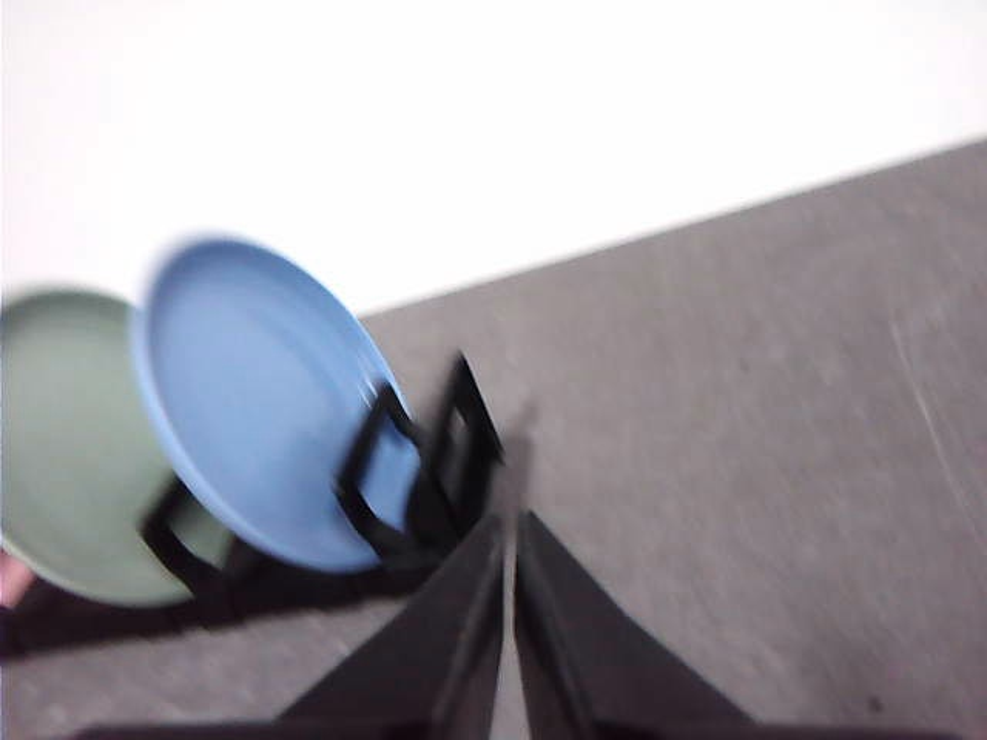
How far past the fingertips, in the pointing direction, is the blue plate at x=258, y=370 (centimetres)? approximately 27.1 cm
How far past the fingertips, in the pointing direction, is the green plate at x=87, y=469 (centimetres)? approximately 25.7 cm
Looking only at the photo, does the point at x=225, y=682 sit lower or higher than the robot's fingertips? lower
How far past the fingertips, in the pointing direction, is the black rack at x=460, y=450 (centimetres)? approximately 26.3 cm
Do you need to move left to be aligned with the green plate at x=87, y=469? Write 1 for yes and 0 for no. 1
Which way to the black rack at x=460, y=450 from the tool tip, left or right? left
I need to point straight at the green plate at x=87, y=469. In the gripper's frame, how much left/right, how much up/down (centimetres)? 24.6 cm left and 13.2 cm down
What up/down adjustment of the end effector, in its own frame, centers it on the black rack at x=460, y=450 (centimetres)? 12.3 cm down
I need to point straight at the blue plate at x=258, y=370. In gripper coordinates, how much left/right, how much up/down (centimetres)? 14.3 cm left and 7.5 cm down
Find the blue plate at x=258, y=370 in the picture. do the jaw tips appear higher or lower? lower
